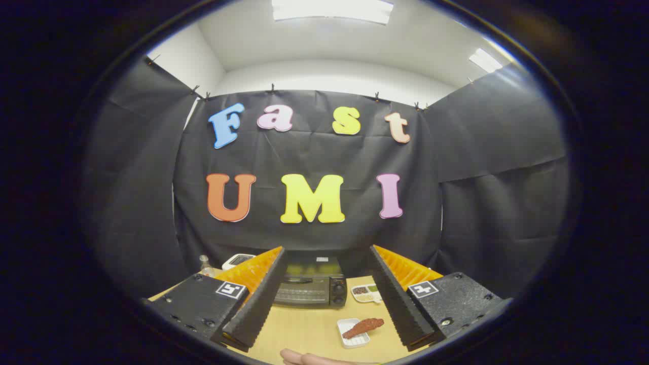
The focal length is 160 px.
depth of the surface at (227,90): 961 millimetres
the surface at (372,101)–the black toaster oven at (310,287) distance: 1382 millimetres
straight-line distance the surface at (326,169) to the surface at (261,126): 524 millimetres
measured depth of the black toaster oven at (310,287): 447 millimetres
the surface at (256,277)–the surface at (227,90) distance: 1573 millimetres
